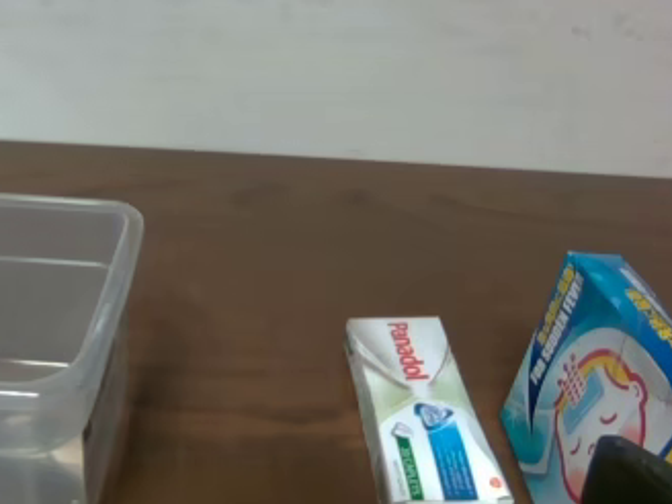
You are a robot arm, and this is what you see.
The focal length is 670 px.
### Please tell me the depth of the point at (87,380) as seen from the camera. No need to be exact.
214 mm.

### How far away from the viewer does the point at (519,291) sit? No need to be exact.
464 mm.

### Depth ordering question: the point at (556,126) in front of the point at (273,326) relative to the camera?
Nope.

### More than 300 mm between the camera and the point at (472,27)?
Yep.

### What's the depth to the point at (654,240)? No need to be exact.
550 mm.

